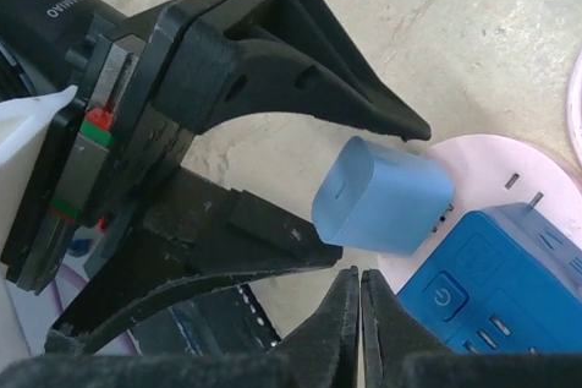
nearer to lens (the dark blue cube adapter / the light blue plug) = the dark blue cube adapter
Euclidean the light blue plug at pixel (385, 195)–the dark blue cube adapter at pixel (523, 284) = 63 millimetres
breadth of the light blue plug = 51 millimetres
